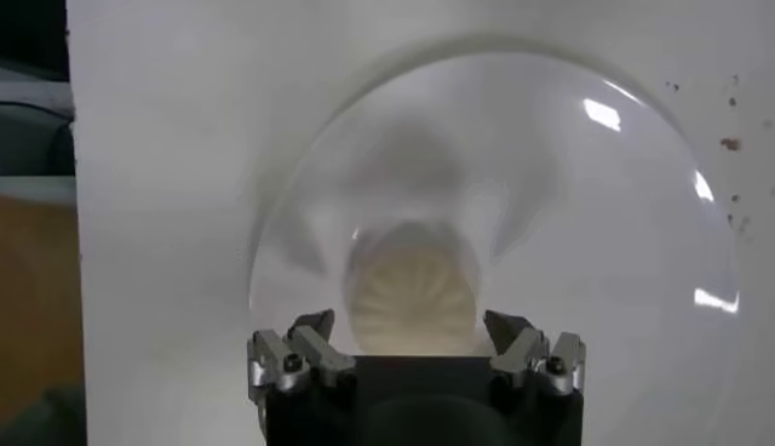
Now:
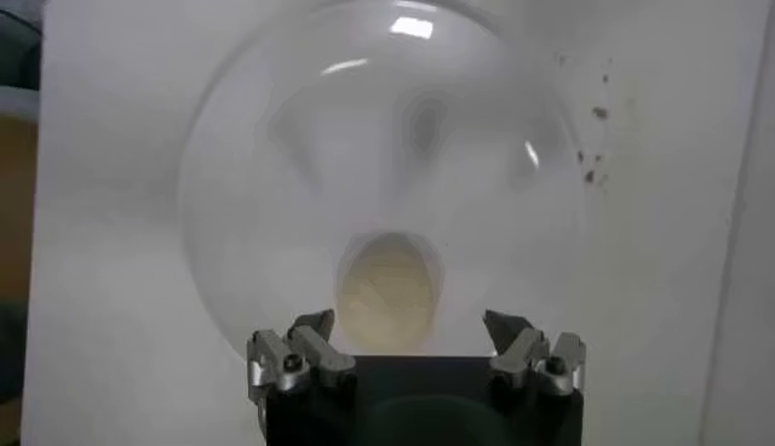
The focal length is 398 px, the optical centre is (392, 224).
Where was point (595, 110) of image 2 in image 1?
[725, 141]
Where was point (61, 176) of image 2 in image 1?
[114, 310]
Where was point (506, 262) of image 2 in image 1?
[642, 342]
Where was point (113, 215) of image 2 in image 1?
[176, 346]
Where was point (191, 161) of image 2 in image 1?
[262, 279]
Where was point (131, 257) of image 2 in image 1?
[202, 392]
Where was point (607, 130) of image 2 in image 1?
[741, 162]
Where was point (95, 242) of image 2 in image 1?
[159, 381]
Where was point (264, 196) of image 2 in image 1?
[347, 304]
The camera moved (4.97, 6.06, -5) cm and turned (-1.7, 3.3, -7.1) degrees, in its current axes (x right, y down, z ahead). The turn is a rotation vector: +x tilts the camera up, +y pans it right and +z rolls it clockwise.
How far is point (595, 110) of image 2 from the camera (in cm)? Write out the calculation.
In image 1: (725, 141)
Lens distortion: small
With the camera's turn undone = (725, 141) rotated by (1.7, -3.3, 7.1) degrees = (697, 172)
Shift in x = 697 − 595 = 102 px
Pixels from centre = 697 − 392 = 305 px
Depth = (focal length × move right − pixels from centre × move ahead) ÷ shift = (398 × 4.97 − 305 × (-5)) ÷ 102 = (1978.06 − (-1525)) ÷ 102 = 3503.06 ÷ 102 = 34.3 cm
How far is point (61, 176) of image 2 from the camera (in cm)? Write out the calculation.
In image 1: (114, 310)
Lens distortion: small
With the camera's turn undone = (114, 310) rotated by (1.7, -3.3, 7.1) degrees = (72, 264)
Shift in y = 264 − 176 = 88 px
Pixels from centre = 264 − 224 = 40 px
Depth = (focal length × move down − pixels from centre × move ahead) ÷ shift = (398 × 6.06 − 40 × (-5)) ÷ 88 = (2411.88 − (-200)) ÷ 88 = 2611.88 ÷ 88 = 29.7 cm
